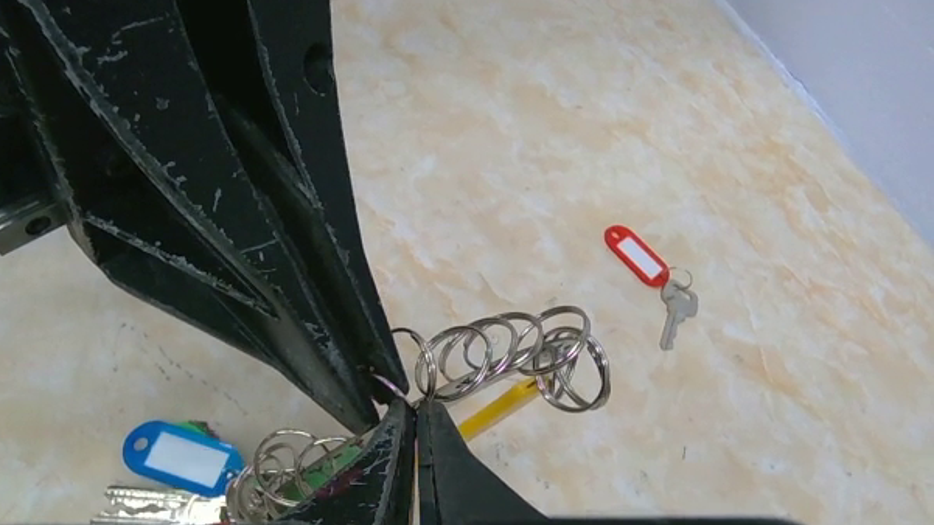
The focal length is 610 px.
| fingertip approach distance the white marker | Not visible |
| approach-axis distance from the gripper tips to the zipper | Zipper not visible |
| blue tag visible | Yes |
| silver key pixel | (143,504) |
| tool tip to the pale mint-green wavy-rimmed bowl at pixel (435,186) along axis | Not in view |
